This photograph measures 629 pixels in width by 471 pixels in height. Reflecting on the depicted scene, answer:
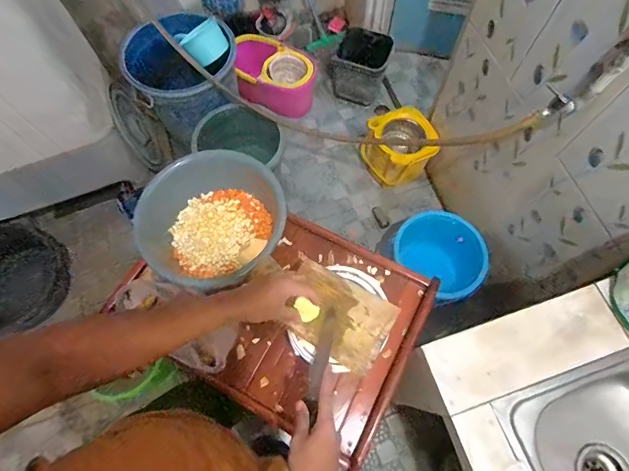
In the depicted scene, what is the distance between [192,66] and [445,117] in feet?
3.329

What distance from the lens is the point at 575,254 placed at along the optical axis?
0.877 metres

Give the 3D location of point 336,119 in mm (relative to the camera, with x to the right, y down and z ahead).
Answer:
(108, -560, 1752)

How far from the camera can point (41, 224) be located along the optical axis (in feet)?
4.949

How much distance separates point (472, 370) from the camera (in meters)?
0.702

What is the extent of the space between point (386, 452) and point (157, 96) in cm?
154.0

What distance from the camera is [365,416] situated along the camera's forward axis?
2.407 feet

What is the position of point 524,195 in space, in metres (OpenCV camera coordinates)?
(0.595, -0.113, 1.011)

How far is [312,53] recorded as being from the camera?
194.0 centimetres

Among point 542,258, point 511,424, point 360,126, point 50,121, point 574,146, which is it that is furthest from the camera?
point 360,126

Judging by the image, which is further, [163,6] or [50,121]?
[163,6]

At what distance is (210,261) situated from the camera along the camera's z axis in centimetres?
82.0

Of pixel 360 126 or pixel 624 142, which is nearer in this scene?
pixel 624 142

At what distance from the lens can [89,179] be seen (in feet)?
4.818

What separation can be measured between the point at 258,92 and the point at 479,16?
0.989 meters

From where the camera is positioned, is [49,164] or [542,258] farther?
[49,164]

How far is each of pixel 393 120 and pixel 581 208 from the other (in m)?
0.792

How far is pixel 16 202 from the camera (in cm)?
140.5

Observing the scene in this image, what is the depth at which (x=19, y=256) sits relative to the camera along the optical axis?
1.446 meters

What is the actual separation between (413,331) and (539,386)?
251 millimetres

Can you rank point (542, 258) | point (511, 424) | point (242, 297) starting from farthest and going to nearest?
point (542, 258) → point (511, 424) → point (242, 297)

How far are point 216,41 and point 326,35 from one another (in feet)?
2.348

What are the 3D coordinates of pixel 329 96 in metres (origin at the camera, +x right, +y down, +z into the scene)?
(0.073, -0.673, 1.753)
